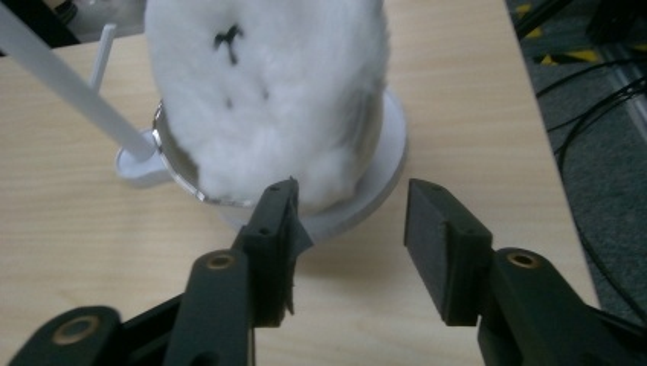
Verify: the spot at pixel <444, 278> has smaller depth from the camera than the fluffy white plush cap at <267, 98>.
yes
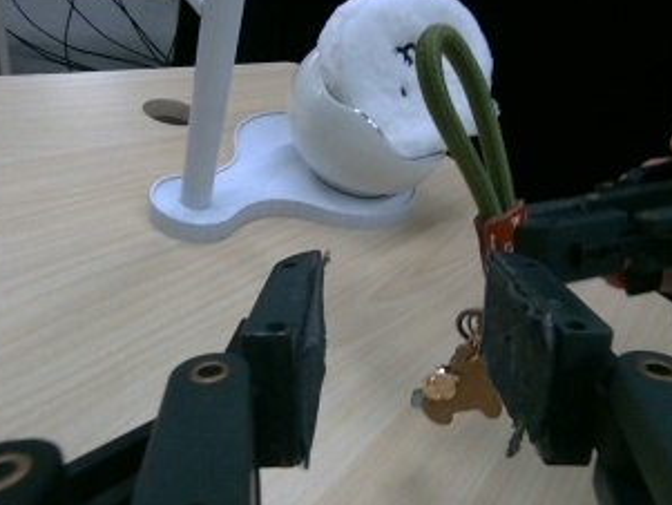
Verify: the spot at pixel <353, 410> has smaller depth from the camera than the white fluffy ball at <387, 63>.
yes
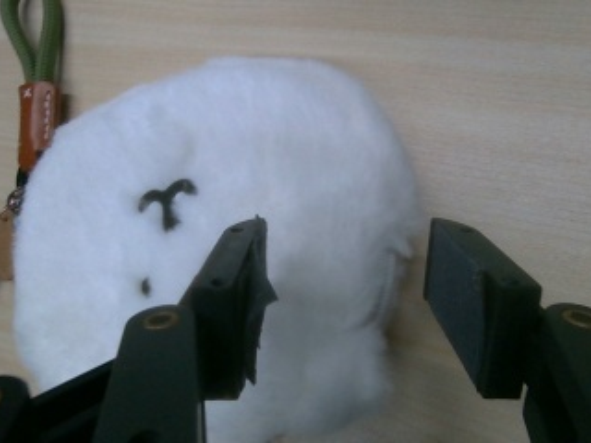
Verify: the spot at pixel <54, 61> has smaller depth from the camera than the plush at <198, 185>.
no
